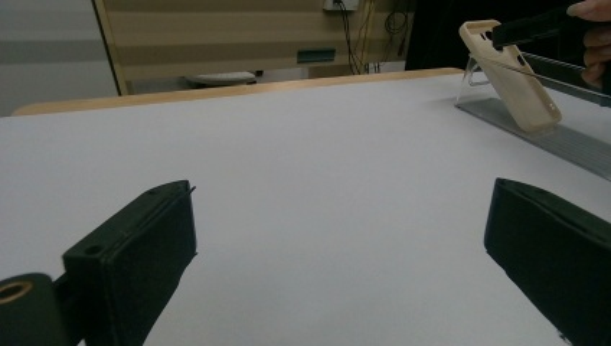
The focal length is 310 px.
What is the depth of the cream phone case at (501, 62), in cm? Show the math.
Real size ≈ 17.1 cm
Edge pixels: (474, 21), (545, 127)
Size in pixels = √((545 - 474)² + (127 - 21)²) = 128 px
Distance = focal length · real size / size in pixels = 310 · 17.1 / 128 = 41.4 cm
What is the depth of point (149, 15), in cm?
119.5
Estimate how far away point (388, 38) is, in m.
1.689
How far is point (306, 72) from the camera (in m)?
1.959
